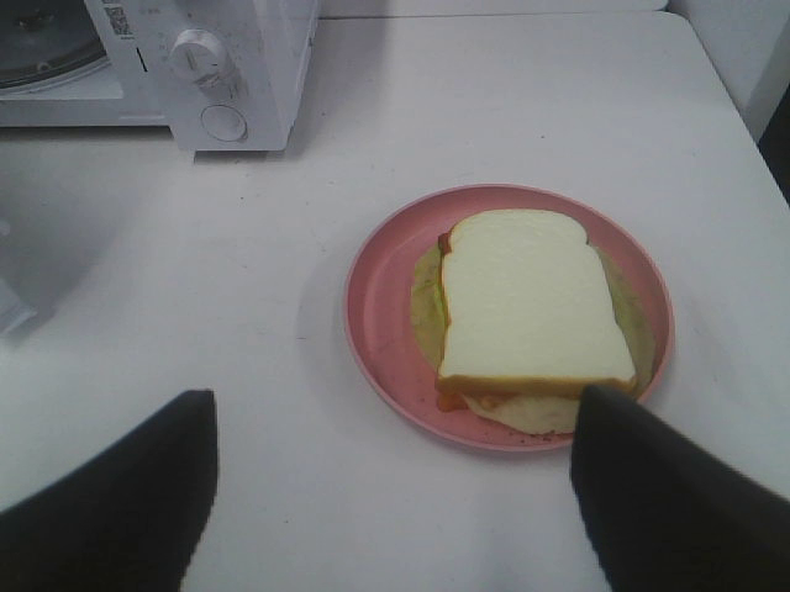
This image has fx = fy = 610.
In the comparison of the microwave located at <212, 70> and the pink plate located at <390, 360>, the gripper's nearest is the pink plate.
In the left-right direction, the button located at <224, 122> is displaced from the claw by 13.0 centimeters left.
The button located at <224, 122> sits 50.1 centimeters from the camera.
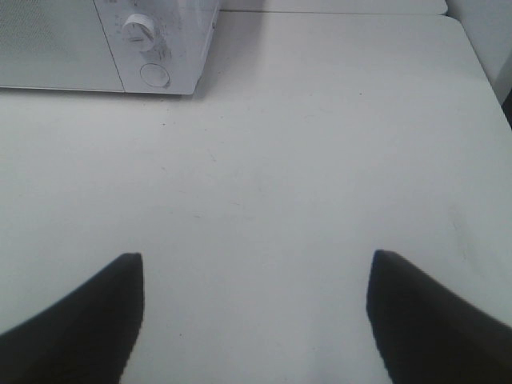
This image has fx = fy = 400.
In the left-right direction, the button located at <154, 74> is displaced from the claw by 11.9 centimeters left.
The microwave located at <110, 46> sits 47.9 centimeters from the camera.
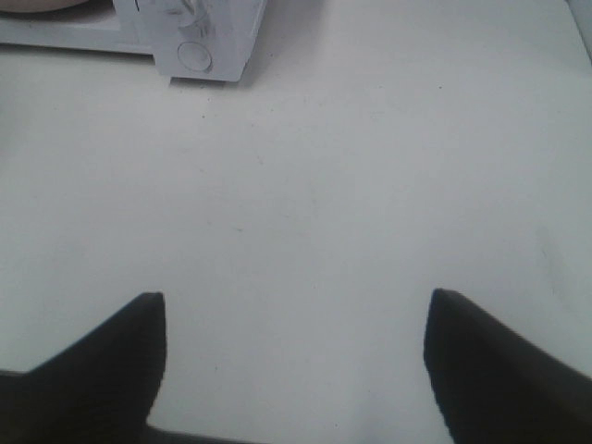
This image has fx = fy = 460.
In the left-right direction, the microwave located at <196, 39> is displaced from the claw by 9.3 centimeters left.
The microwave sits 47.4 centimeters from the camera.
